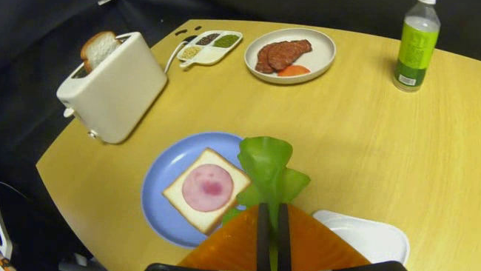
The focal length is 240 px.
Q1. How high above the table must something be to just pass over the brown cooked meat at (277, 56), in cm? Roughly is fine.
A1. 3 centimeters

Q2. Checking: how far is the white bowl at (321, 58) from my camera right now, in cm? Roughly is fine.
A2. 51 centimeters

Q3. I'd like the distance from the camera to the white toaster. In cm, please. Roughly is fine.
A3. 37 centimeters

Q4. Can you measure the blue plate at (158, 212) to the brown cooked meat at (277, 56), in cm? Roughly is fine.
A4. 40 centimeters

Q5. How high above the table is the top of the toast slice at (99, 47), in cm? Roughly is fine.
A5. 21 centimeters

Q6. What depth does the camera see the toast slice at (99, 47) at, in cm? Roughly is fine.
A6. 35 centimeters

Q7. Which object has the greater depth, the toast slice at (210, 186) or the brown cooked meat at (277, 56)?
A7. the brown cooked meat

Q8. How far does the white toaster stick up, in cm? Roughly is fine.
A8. 17 centimeters

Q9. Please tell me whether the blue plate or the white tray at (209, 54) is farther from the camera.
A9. the white tray

